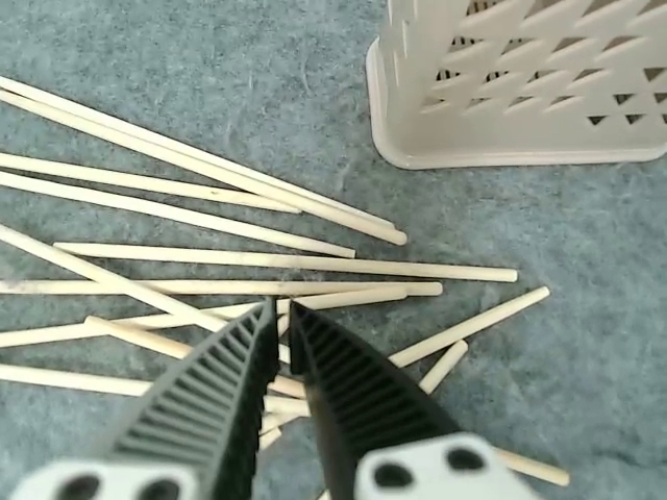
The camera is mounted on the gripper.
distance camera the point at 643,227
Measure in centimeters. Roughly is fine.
21 centimeters

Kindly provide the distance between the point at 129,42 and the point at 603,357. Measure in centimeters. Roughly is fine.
26 centimeters

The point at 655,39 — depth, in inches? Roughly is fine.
6 inches

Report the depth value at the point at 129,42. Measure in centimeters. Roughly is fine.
23 centimeters

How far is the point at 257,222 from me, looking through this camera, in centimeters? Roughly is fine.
21 centimeters

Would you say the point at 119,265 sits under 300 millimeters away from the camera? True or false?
true

